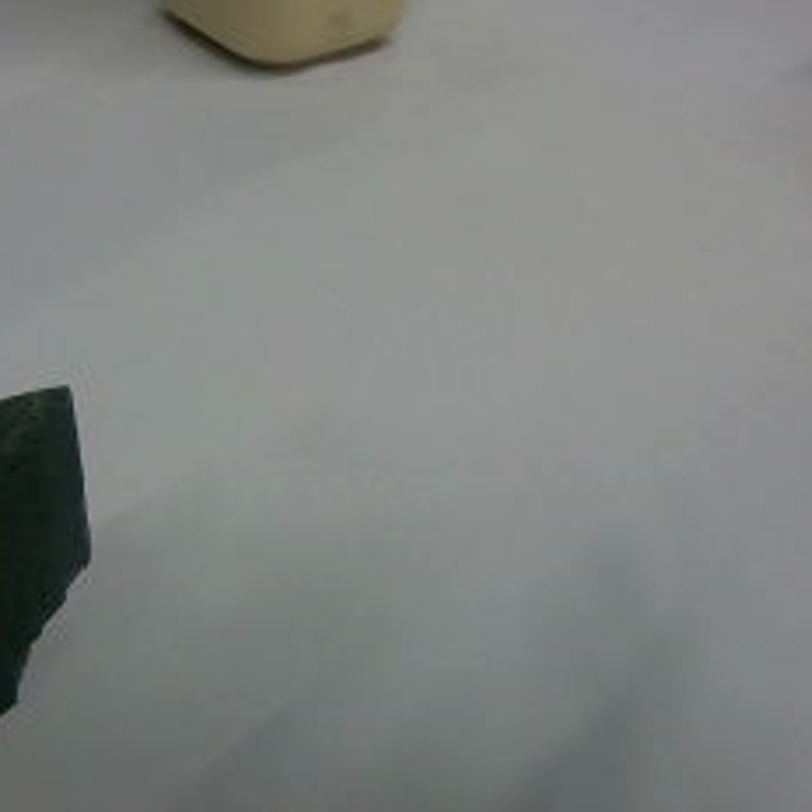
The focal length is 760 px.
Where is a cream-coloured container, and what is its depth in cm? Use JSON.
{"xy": [288, 15], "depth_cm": 26.3}
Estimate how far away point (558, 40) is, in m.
0.339
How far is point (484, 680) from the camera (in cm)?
13.4
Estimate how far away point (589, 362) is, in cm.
19.4
